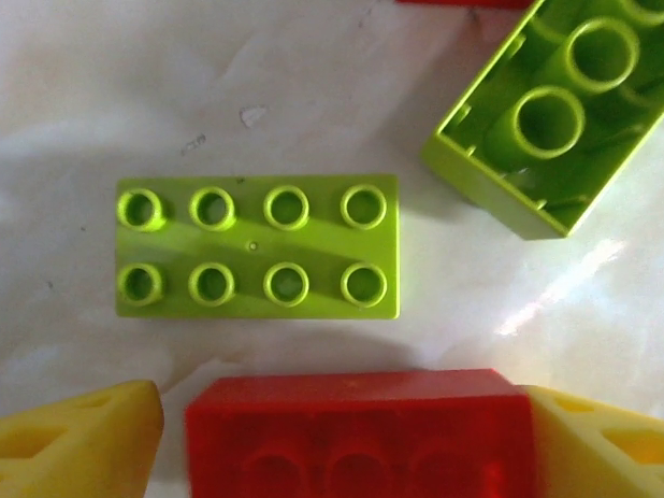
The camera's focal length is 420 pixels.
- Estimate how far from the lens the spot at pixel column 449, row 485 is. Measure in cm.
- 7.8 centimeters
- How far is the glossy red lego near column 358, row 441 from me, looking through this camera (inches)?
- 3.1 inches
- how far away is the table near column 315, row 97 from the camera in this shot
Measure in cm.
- 10.3 centimeters
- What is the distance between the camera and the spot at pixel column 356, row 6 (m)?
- 0.103 meters
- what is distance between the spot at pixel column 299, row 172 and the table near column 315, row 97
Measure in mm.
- 19 millimeters
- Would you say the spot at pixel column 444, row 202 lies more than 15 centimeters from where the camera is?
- no
